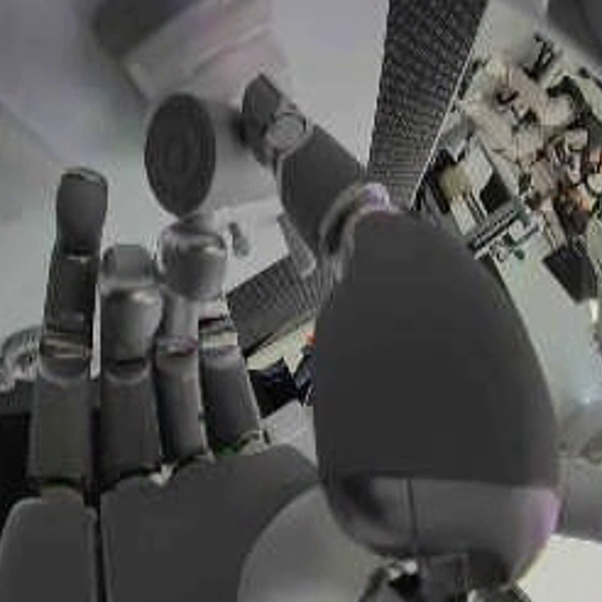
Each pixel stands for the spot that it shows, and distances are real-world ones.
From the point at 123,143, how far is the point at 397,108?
19.7cm

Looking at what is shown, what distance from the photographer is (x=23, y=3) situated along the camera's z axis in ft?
0.186

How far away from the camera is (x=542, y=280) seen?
2758mm

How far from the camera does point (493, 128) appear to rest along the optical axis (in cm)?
191.7

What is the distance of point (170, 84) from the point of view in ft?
0.331

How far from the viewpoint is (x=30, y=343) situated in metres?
0.190

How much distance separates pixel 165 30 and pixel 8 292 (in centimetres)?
16.3

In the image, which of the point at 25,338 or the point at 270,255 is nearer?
the point at 25,338

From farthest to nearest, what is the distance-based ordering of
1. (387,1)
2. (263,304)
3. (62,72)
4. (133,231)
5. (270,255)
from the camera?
(263,304) > (270,255) > (133,231) > (387,1) > (62,72)

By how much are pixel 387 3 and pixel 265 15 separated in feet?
0.243

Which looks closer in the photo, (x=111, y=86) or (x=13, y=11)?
(x=13, y=11)

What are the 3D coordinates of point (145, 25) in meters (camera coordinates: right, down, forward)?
(-0.048, -0.070, 0.081)

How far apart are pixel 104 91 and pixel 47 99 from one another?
2.2cm

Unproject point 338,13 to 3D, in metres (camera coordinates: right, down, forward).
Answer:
(0.019, -0.103, 0.125)

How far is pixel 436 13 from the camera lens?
0.161 meters

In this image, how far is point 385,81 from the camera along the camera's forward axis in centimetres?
19.4

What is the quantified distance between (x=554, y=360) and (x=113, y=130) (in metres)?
3.754

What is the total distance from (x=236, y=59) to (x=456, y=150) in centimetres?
133.7

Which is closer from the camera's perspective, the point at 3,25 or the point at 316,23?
the point at 3,25

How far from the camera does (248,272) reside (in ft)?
1.075

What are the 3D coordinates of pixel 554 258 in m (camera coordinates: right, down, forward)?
(2.304, -0.249, 2.507)

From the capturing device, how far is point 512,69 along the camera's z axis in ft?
5.218

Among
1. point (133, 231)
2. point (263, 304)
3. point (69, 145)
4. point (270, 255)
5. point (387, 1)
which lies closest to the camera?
point (69, 145)
